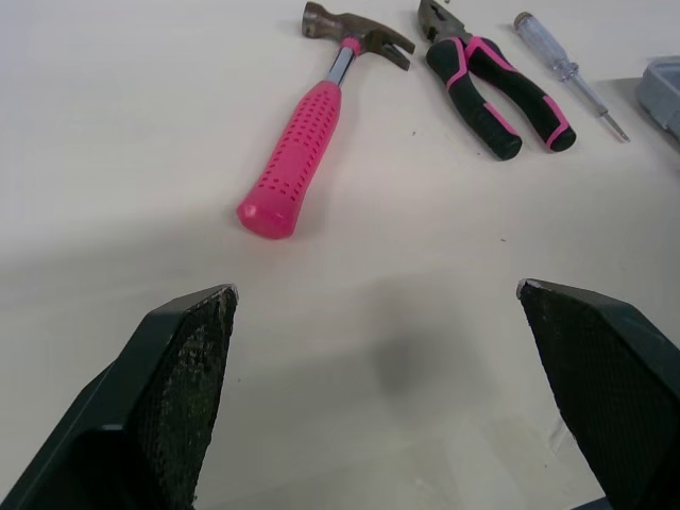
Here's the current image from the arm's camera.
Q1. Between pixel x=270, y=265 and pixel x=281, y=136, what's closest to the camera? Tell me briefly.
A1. I'd say pixel x=270, y=265.

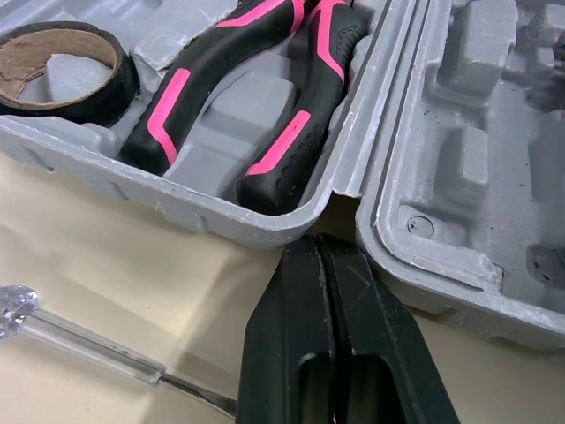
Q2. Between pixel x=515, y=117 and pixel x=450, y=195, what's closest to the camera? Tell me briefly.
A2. I'd say pixel x=450, y=195.

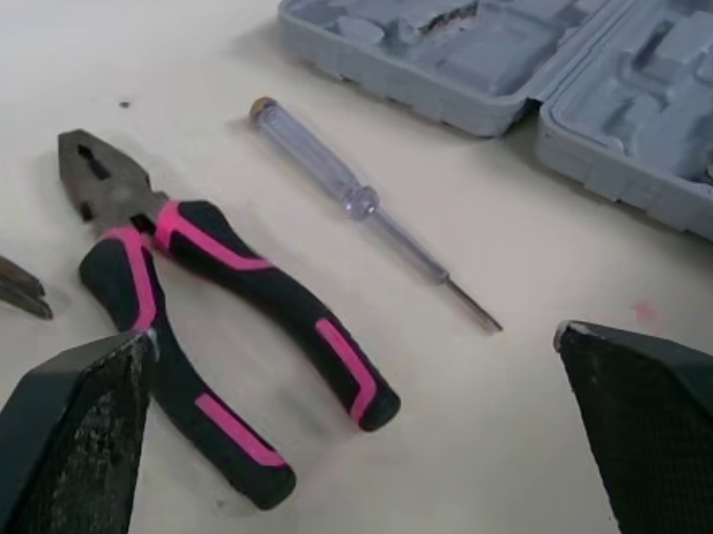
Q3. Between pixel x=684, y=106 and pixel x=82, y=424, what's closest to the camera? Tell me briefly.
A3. I'd say pixel x=82, y=424.

